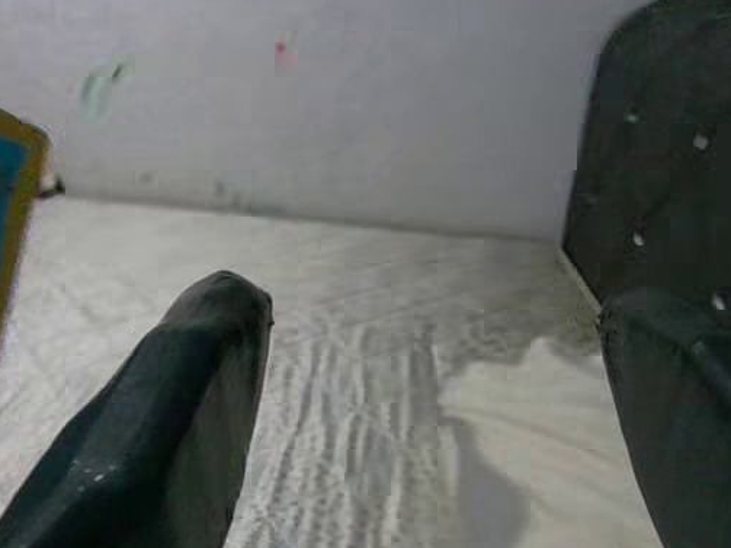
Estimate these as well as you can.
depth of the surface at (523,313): 1.060 meters
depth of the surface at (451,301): 1.090 meters
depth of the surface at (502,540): 0.457 meters
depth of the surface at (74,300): 1.008 meters
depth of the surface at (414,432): 0.740 meters
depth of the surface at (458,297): 1.105 meters
